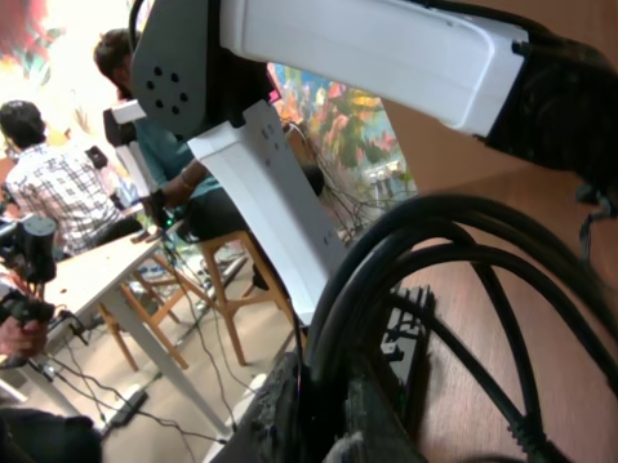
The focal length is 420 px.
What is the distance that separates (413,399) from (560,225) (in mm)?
353

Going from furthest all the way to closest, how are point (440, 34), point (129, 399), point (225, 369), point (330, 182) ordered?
point (330, 182) → point (129, 399) → point (225, 369) → point (440, 34)

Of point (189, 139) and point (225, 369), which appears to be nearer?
point (189, 139)

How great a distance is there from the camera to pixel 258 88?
1.064 ft

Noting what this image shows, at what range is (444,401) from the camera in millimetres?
453

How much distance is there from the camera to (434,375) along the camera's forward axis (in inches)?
19.22

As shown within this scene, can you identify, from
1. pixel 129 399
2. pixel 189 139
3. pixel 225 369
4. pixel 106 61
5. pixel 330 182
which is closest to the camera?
pixel 189 139

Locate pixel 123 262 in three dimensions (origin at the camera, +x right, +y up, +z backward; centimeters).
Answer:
(-65.8, -11.0, -150.9)

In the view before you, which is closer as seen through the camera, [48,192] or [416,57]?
[416,57]

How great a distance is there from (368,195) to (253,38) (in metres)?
2.600

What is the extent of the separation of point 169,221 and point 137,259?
21.3cm

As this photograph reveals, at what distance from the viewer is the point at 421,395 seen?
1.555ft

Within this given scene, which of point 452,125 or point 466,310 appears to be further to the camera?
point 466,310

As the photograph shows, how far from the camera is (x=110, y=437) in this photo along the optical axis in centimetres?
214.5

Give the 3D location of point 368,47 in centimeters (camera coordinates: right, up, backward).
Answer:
(3.5, 10.7, -24.1)

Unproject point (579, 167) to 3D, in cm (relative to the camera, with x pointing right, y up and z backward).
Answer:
(14.9, 3.5, -22.3)

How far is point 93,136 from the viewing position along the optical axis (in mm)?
3084

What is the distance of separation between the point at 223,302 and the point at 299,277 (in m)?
1.930

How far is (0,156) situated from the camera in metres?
3.664

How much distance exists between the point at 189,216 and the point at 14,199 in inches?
47.22

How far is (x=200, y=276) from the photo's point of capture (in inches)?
123.86

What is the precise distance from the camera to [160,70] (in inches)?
11.37

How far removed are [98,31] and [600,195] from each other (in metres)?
3.049
